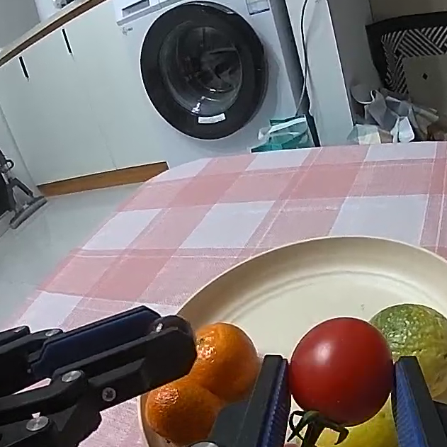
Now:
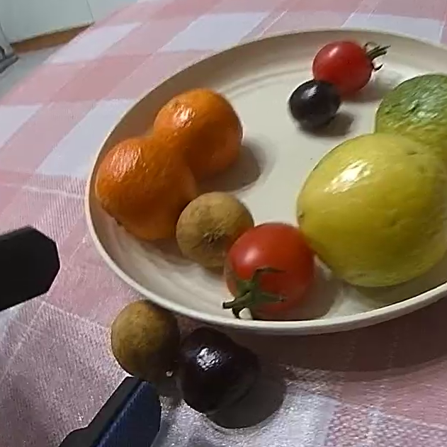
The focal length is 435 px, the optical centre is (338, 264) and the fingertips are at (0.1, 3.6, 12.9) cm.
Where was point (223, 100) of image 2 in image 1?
[237, 329]
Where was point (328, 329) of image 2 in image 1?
out of view
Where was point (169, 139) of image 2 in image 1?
[199, 375]
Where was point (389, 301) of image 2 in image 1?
out of view
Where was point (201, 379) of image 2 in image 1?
out of view
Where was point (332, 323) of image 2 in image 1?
out of view
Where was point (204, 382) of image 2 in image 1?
out of view
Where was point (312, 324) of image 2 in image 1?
out of view
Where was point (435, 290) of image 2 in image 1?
out of view
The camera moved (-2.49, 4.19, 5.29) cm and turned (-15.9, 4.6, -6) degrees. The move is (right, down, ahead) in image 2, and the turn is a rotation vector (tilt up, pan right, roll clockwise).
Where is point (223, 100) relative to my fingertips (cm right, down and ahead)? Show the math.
Match in image 1: (237, 329)
Lens distortion: too large to triangulate
Estimated depth ≈ 18.9 cm
Right of the camera ≈ -5.4 cm
Down from the camera ≈ -7.7 cm
From the fingertips = (right, down, depth) - fingertips = (-5.4, -7.7, 18.9) - (0.1, 3.6, 12.9) = (-5.5, -11.3, 6.0) cm
If I closed now, would that point be between the fingertips? no
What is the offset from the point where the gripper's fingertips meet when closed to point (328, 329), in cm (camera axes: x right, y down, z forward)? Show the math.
Match in image 1: out of view, so can't triangulate
Estimated depth ≈ 13.0 cm
Right of the camera = (x - centre x) * depth / focal length = (328 - 338) * 13.0 / 435 = -0.3 cm
Down from the camera = (y - centre y) * depth / focal length = (329 - 264) * 13.0 / 435 = 1.9 cm
From the fingertips = (right, down, depth) - fingertips = (-0.3, 1.9, 13.0) - (0.1, 3.6, 12.9) = (-0.4, -1.7, 0.1) cm
If I closed now, would that point be between the fingertips? maybe
